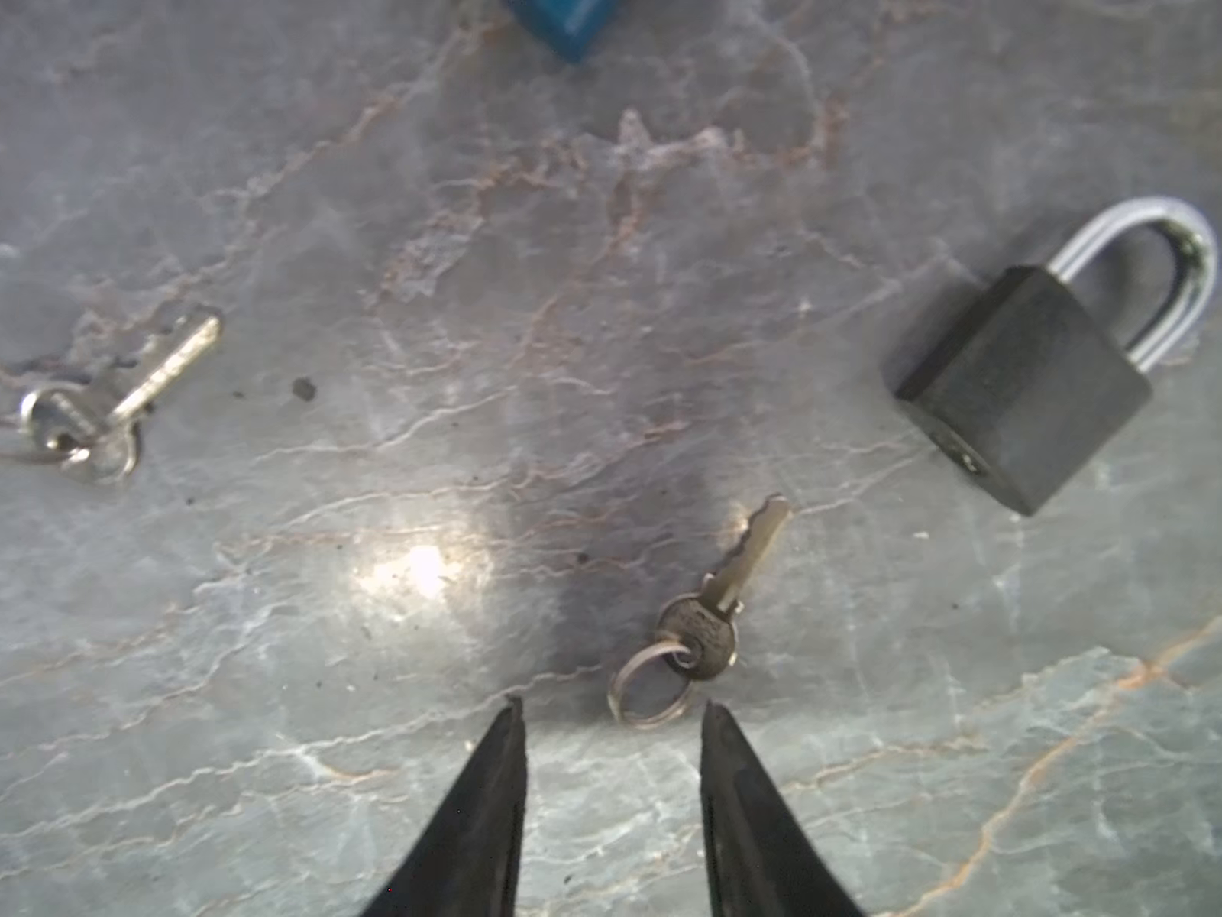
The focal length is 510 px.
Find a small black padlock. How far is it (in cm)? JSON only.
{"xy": [1026, 387], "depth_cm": 8.7}
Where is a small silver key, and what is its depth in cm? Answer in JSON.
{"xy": [83, 418], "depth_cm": 9.7}
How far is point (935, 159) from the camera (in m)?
0.09
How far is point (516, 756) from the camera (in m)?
0.10
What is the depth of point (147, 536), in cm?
10.3
